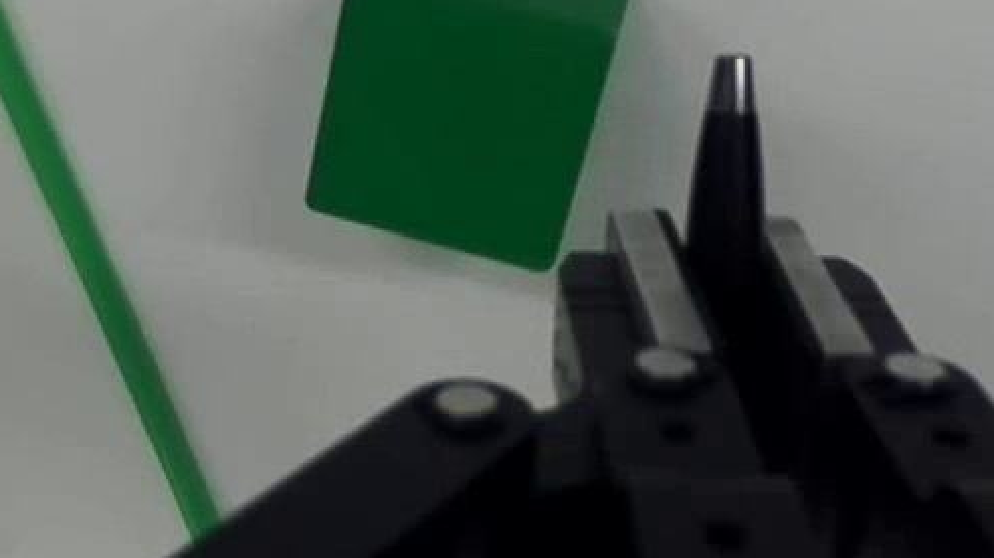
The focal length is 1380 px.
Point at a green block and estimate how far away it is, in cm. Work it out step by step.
Pixel: (481, 23)
Edges: (333, 56), (593, 125)
Size in pixels = √((593 - 333)² + (125 - 56)²) = 269 px
Real size ≈ 4.9 cm
Distance = focal length × real size / size in pixels = 1380 × 4.9 / 269 = 25.1 cm
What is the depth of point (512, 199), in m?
0.26
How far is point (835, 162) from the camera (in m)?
0.29
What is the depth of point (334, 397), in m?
0.34
